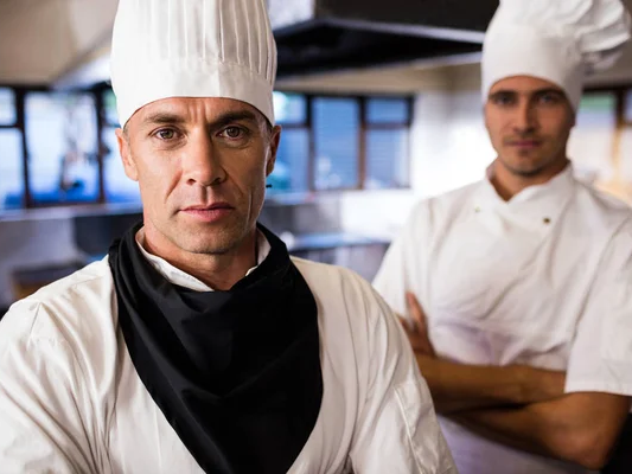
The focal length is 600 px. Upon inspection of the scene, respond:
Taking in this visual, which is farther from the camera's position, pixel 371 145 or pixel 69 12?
pixel 371 145

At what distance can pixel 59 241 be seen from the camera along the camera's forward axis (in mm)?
6122

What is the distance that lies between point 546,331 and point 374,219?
266 inches

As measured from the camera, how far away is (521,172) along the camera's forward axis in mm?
1518

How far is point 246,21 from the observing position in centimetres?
103

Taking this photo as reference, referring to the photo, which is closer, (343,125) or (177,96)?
(177,96)

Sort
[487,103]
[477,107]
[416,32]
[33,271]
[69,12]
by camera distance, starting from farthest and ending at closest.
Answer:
[477,107]
[33,271]
[69,12]
[487,103]
[416,32]

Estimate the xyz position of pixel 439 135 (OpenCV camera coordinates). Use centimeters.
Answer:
(175, -144, 847)

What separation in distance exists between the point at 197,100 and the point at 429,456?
0.75m

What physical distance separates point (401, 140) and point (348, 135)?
901 mm

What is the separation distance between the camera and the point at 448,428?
161 centimetres

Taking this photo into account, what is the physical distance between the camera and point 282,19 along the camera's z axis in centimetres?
119

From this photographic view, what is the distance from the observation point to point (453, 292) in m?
1.59

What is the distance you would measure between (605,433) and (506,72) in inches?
34.8

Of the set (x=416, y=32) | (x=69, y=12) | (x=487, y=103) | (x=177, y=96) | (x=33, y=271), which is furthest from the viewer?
(x=33, y=271)

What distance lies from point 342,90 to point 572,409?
682 centimetres

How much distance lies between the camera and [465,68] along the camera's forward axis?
8.17 metres

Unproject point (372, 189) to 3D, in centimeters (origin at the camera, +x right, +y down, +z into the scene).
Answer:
(79, -66, 827)

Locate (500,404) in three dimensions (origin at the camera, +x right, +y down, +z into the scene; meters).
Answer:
(0.44, 0.40, 1.42)

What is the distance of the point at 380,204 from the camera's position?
8.23 m

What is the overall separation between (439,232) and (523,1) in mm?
622

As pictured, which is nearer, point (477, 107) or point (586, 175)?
point (586, 175)

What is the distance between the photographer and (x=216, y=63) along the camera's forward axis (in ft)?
3.22
